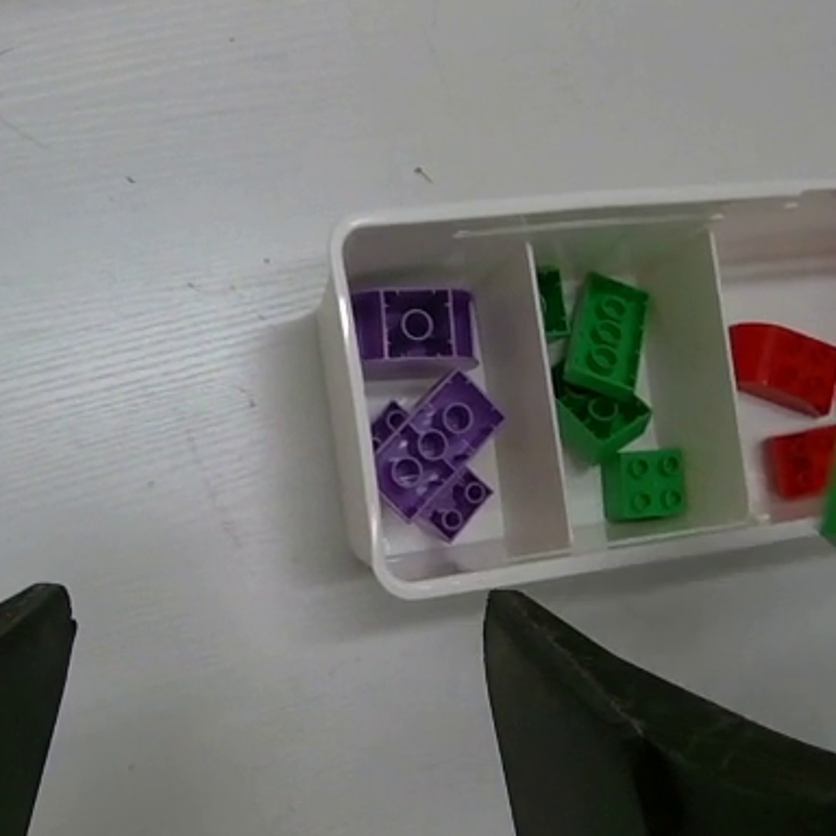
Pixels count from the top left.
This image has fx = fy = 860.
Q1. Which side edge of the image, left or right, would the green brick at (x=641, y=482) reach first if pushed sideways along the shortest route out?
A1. Right

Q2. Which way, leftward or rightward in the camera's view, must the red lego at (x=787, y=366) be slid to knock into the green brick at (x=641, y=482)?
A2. Leftward

